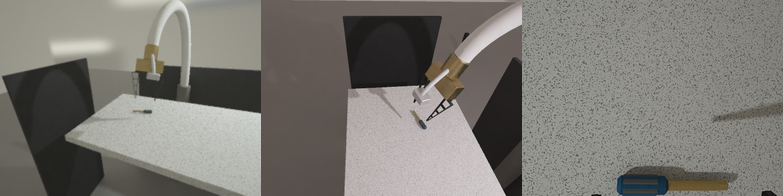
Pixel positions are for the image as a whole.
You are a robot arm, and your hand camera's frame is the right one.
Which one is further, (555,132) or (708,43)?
(708,43)

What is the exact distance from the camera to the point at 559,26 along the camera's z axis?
191 millimetres

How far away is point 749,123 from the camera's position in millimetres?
212

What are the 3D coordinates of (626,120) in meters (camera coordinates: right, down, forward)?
(-0.024, 0.021, 0.193)

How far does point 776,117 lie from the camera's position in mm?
217

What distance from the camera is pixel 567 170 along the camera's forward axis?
181 mm

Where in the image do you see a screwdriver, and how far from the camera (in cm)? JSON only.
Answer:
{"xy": [662, 185], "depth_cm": 17.6}

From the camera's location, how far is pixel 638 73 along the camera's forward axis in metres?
0.198

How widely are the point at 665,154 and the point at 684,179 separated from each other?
0.031 meters

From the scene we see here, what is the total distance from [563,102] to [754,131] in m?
0.190

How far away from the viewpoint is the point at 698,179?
7.80 inches

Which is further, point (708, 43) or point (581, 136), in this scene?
point (708, 43)

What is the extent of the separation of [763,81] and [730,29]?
6.6 centimetres

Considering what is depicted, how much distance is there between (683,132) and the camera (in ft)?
0.656

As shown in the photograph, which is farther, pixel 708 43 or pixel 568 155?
pixel 708 43

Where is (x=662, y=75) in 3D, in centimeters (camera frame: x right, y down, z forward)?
(1.0, -2.2, 20.2)

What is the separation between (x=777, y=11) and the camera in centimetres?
22.8

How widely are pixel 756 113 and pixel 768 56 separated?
6.3 centimetres
